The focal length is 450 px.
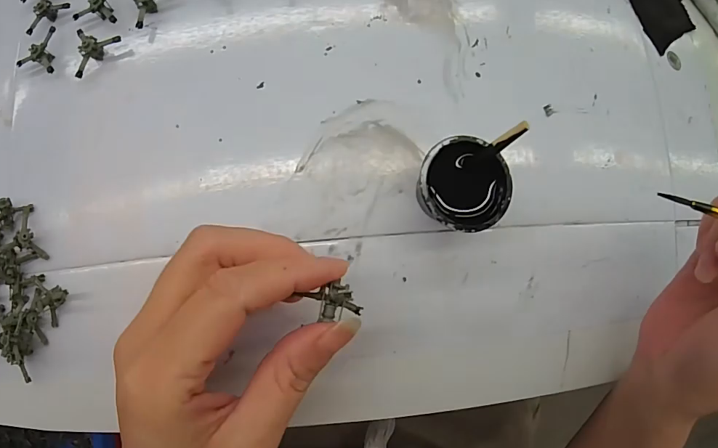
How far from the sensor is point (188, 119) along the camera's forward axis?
196mm

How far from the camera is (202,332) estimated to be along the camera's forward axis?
4.74 inches

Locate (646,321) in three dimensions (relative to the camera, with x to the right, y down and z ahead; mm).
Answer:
(138, 40, 177)

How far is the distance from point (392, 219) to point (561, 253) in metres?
0.09

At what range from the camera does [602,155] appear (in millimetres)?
215

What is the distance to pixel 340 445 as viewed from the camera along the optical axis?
0.35 metres

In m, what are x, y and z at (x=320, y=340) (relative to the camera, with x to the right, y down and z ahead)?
(-0.012, 0.038, 0.142)

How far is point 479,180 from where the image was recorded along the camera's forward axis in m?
0.18

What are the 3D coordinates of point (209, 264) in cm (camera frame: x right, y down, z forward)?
(-4.8, 1.2, 13.7)

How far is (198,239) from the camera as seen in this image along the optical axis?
13.9 cm

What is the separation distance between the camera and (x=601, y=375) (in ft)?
0.69

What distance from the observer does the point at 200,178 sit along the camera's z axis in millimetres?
195

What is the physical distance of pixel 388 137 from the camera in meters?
0.20
